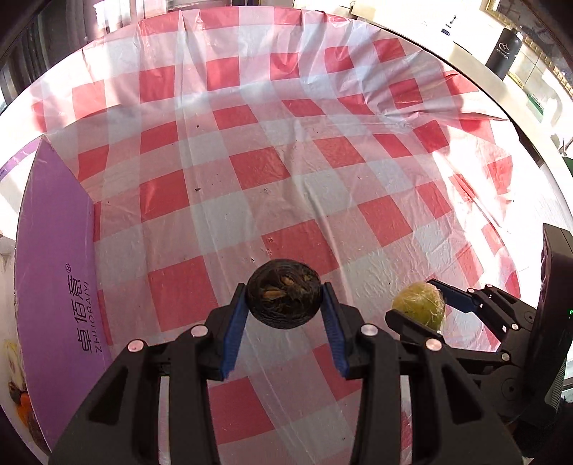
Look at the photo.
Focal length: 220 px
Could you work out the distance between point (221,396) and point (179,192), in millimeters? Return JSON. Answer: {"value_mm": 201}
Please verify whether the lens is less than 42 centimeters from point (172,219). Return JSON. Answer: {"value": true}
